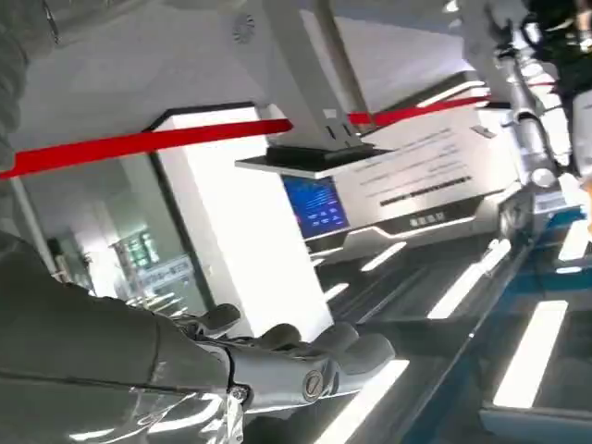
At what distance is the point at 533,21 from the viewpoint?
5.466 feet

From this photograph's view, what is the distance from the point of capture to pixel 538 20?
1.633 m

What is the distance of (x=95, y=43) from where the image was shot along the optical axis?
6.423 feet

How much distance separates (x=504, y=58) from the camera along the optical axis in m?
1.753

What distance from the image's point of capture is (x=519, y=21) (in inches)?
67.97
